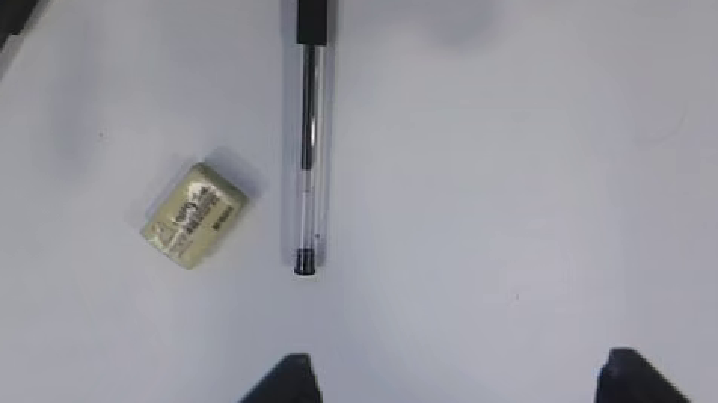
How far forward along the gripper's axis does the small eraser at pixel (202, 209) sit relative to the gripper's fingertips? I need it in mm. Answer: 142
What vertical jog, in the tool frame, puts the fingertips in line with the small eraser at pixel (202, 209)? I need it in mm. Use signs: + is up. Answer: -32
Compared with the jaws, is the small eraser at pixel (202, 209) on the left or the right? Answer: left
